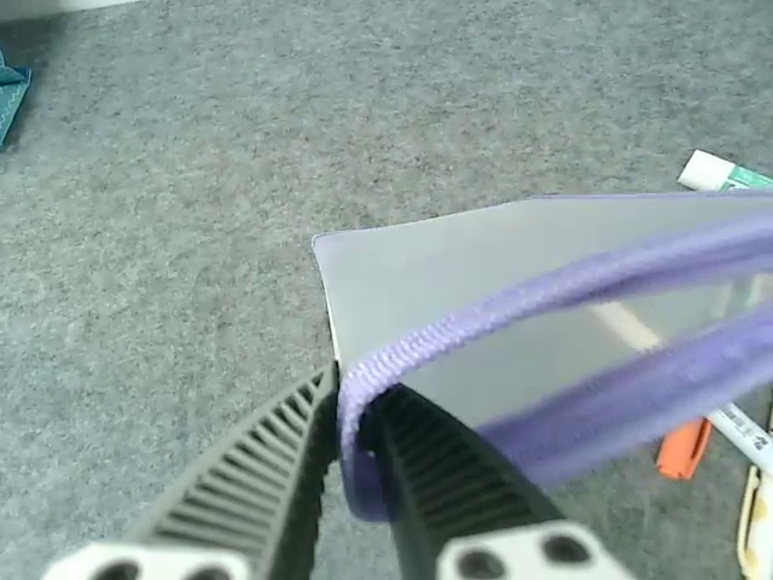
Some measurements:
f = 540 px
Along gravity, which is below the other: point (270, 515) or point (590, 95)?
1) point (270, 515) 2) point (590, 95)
2)
